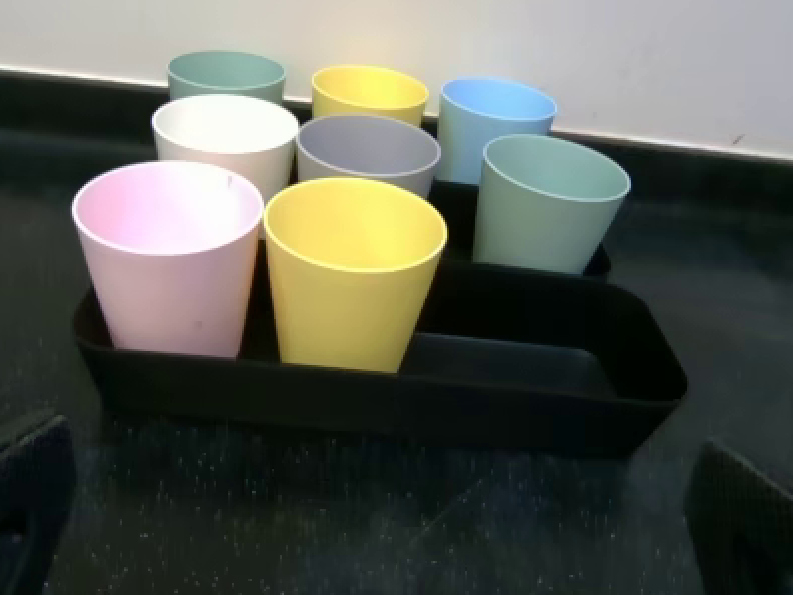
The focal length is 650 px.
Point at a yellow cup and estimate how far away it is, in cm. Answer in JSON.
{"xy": [354, 230], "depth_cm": 29.3}
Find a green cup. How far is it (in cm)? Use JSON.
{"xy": [568, 176], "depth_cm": 36.1}
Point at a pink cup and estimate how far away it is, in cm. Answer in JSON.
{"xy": [164, 212], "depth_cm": 28.7}
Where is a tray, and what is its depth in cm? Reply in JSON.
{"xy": [542, 370], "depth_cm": 33.6}
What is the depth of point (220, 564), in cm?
23.1
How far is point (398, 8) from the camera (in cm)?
44.2
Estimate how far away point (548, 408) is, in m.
0.266
